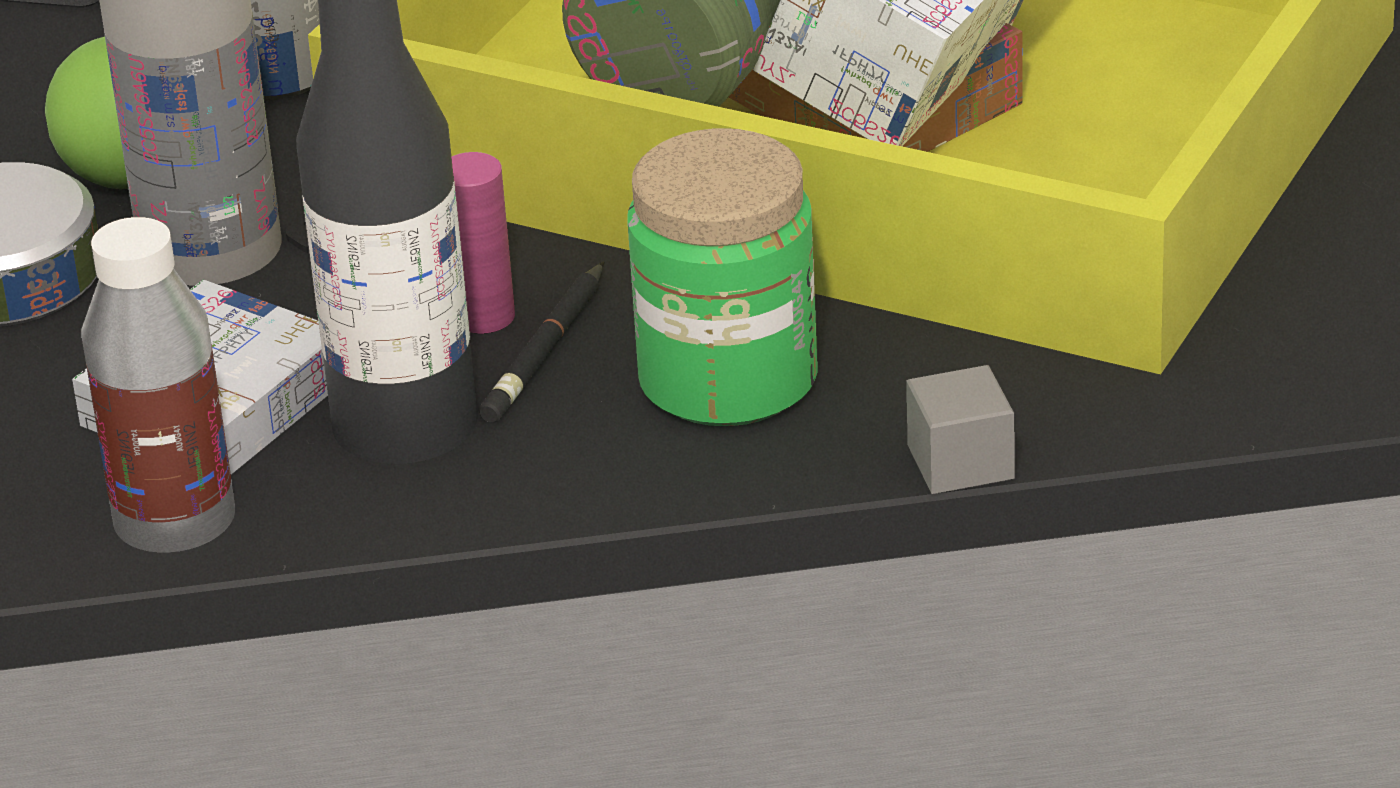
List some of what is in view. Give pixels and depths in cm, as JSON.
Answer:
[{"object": "bottle", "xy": [155, 394], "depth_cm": 153.9}, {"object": "jar", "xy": [722, 277], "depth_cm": 158.4}]

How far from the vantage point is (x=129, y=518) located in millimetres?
1578

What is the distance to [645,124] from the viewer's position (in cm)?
170.0

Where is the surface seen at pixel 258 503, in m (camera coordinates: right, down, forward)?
(-0.177, 0.044, 1.606)

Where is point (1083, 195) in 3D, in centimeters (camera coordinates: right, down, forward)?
(15.5, -8.0, 162.3)

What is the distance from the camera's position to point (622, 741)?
2572 mm

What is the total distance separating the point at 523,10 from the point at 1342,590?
960 millimetres

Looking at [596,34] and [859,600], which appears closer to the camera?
[596,34]

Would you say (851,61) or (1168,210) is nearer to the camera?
(1168,210)

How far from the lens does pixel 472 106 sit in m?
1.739

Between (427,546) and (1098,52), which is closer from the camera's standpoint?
(427,546)

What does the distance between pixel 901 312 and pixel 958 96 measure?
0.458 ft

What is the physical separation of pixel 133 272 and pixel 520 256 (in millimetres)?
265

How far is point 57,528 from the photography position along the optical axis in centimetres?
159.9

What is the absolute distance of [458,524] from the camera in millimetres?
1588

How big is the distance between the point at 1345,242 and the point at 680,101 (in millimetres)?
292

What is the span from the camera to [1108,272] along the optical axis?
1631mm

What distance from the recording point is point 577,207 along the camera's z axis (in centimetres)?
174.3
